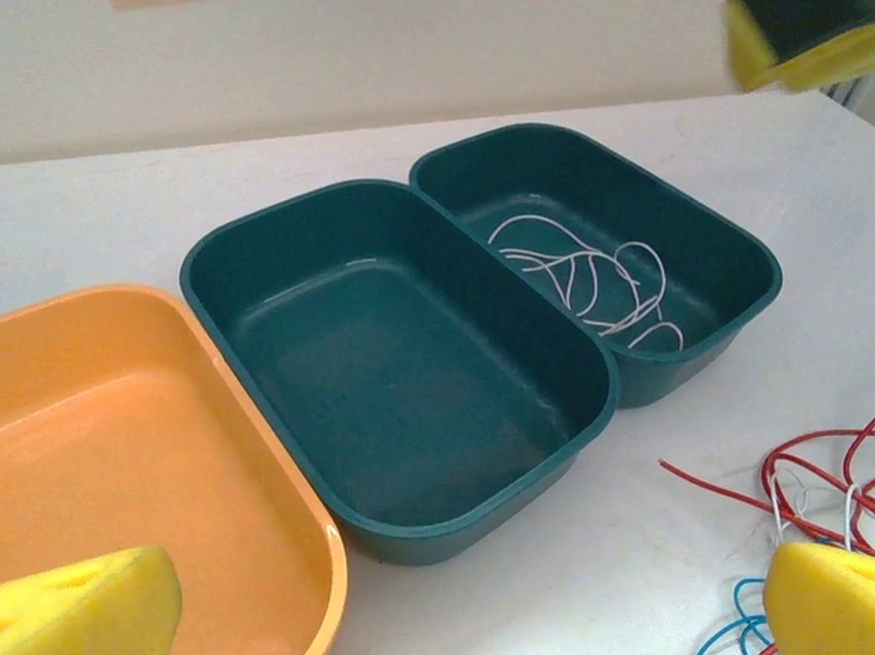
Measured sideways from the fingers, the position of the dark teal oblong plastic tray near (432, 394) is two centimetres to the left.
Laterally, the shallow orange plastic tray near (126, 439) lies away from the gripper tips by nineteen centimetres to the left.
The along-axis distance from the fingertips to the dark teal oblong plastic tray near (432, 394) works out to twenty-five centimetres.
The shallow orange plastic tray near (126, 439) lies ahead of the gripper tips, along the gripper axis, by twenty centimetres.
